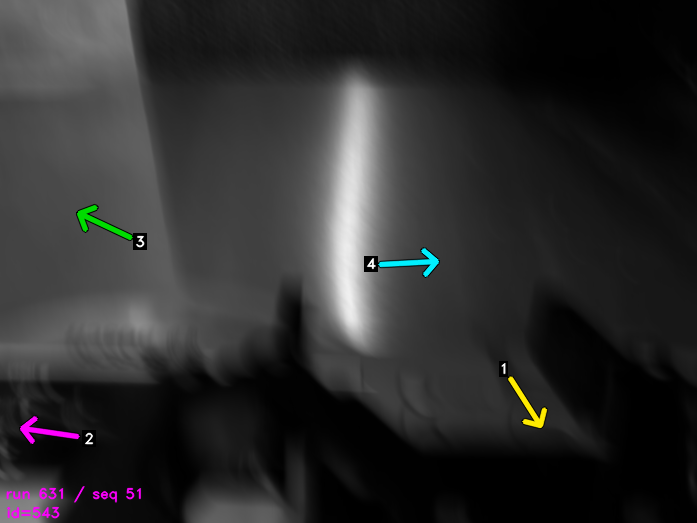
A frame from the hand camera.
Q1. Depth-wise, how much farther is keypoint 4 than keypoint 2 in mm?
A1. 133

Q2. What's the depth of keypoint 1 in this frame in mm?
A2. 186

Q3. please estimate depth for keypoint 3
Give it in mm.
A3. 345

